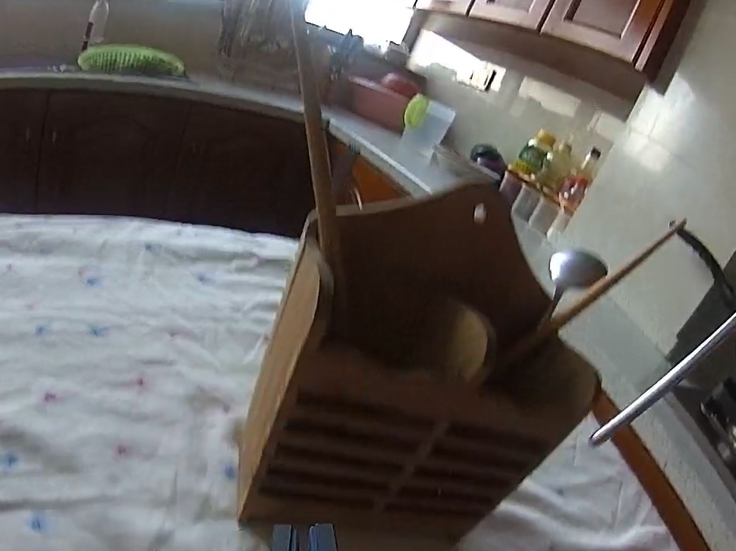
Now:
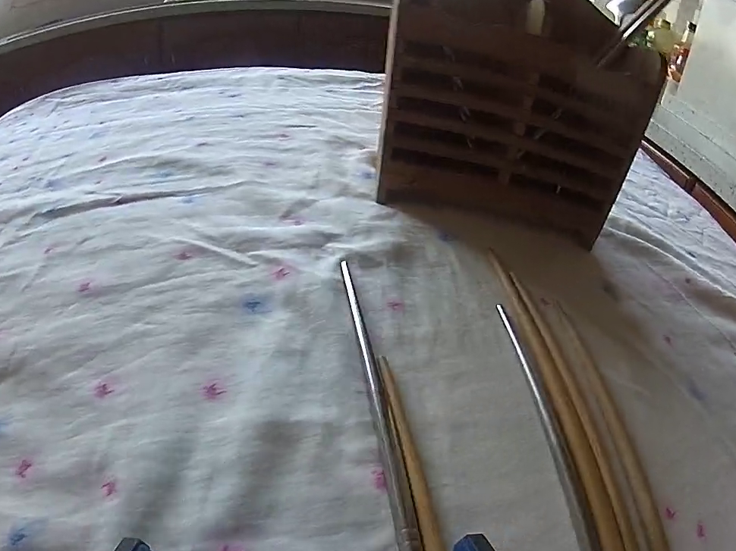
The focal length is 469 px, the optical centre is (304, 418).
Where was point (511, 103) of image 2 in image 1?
[407, 450]
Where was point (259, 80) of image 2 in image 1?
[123, 250]
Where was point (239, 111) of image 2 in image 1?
[95, 320]
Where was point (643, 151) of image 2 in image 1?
hidden
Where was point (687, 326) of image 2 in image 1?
out of view
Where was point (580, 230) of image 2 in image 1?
[452, 534]
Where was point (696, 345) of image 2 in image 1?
out of view
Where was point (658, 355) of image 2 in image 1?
out of view
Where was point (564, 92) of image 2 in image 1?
[471, 437]
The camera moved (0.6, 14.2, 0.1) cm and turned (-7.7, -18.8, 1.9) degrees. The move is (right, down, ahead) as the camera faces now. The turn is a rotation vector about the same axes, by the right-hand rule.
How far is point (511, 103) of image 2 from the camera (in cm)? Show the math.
Match in image 1: (407, 450)
Lens distortion: too large to triangulate
Estimated depth ~ 17.6 cm
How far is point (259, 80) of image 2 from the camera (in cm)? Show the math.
Match in image 1: (123, 250)
Lens distortion: too large to triangulate
Estimated depth ~ 37.4 cm
